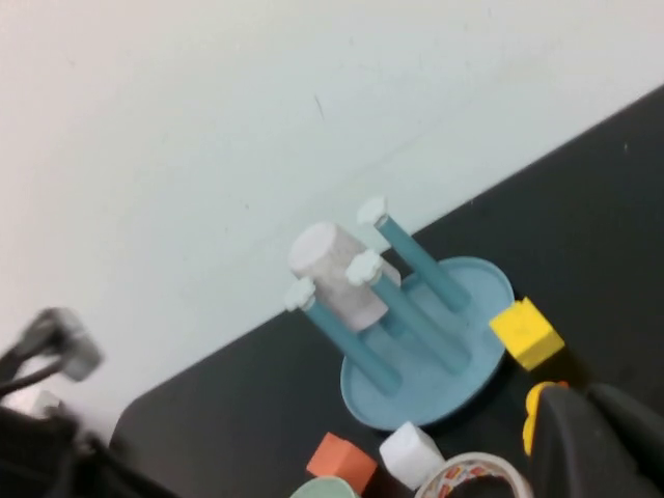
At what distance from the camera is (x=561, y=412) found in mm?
100

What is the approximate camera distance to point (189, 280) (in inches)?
26.22

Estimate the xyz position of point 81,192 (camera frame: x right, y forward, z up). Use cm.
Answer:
(-23.4, 61.0, 6.2)

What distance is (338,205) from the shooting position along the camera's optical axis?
0.579 meters

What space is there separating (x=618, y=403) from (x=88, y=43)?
51.0 centimetres

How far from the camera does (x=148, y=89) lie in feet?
1.739

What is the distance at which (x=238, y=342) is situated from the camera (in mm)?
671

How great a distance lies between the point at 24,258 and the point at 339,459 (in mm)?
439

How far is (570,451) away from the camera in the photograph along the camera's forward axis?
89mm

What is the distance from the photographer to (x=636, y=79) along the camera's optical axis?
0.480 meters

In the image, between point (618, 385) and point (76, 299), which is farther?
point (76, 299)

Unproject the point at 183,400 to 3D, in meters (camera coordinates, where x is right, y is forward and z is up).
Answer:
(-0.149, 0.668, -0.154)

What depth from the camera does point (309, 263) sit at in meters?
0.433

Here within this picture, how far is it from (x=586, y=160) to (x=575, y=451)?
438mm

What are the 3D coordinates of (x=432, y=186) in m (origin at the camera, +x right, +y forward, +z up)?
(0.096, 0.554, 0.062)

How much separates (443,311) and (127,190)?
323mm

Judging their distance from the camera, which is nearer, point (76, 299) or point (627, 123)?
point (627, 123)

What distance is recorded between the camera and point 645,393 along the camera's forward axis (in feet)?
1.105

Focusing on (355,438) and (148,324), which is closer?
(355,438)

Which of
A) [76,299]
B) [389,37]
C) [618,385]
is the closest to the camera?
[618,385]

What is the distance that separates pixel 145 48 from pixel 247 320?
1.007 ft

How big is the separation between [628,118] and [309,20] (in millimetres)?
253

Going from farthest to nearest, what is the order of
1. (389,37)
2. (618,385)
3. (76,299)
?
(76,299) > (389,37) > (618,385)
